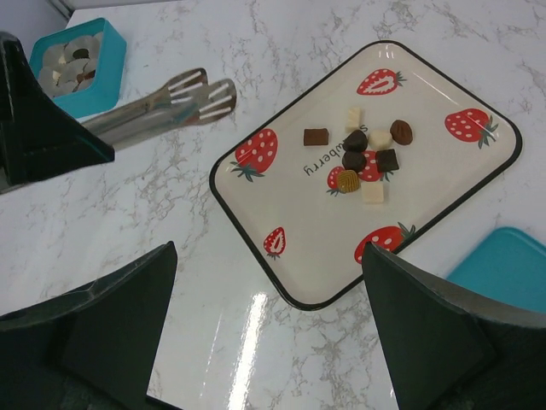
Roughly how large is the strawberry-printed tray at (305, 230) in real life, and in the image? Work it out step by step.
Actual size ~ 35.4 cm
Edges: (250, 249), (462, 87)
Size in the image = sqrt((462 - 250)**2 + (249 - 87)**2) = 267 px
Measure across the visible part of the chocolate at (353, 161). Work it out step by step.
Actual size ~ 3.2 cm
Edges: (342, 158), (365, 164)
Size in the image = sqrt((365 - 342)**2 + (164 - 158)**2) = 24 px
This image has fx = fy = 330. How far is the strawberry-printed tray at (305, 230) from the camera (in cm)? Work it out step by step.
Distance from the camera = focal length * actual size / size in the image = 330 * 35.4 / 267 = 43.8 cm
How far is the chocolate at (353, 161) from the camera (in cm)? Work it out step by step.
Distance from the camera = focal length * actual size / size in the image = 330 * 3.2 / 24 = 44.0 cm
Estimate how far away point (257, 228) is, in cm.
46.4
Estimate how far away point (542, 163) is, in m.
0.39
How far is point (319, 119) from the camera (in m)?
0.50
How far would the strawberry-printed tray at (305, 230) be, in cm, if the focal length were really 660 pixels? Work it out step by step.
Distance from the camera = focal length * actual size / size in the image = 660 * 35.4 / 267 = 87.5 cm
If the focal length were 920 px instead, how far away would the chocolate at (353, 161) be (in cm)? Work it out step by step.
Distance from the camera = focal length * actual size / size in the image = 920 * 3.2 / 24 = 122.7 cm
